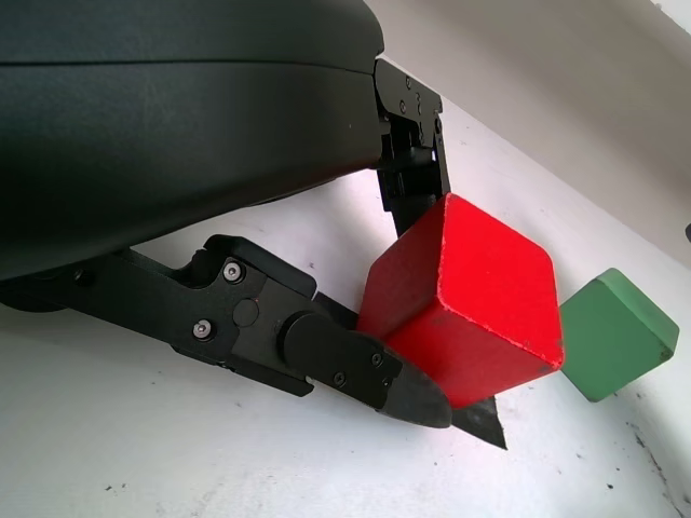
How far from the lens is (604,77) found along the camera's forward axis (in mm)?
526

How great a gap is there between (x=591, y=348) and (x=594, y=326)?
13 millimetres

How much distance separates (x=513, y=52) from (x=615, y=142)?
0.191 meters

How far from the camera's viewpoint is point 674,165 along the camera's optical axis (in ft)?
1.890

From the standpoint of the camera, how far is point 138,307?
0.240ft

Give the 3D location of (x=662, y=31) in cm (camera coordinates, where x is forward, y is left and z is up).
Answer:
(49.6, -37.4, 26.3)

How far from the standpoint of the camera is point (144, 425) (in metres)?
0.106

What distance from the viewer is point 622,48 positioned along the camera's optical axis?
509mm

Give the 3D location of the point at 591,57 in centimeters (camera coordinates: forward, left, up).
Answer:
(51.6, -30.3, 24.3)

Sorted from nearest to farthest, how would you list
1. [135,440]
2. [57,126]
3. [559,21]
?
[57,126]
[135,440]
[559,21]

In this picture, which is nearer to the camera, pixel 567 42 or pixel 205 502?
pixel 205 502

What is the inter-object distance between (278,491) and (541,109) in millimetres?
566

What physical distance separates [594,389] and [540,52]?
44.0cm

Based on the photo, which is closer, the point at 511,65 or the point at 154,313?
the point at 154,313

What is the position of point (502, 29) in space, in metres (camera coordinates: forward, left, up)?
(0.496, -0.187, 0.266)

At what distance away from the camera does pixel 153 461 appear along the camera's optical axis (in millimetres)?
104

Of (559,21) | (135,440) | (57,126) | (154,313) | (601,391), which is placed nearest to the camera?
(57,126)

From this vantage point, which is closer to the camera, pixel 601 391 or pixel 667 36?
pixel 601 391

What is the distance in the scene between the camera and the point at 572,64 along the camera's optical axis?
52.0 cm

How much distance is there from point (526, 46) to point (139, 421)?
566 millimetres

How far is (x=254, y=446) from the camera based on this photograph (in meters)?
0.120

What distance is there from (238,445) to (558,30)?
577mm

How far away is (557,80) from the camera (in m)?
0.528
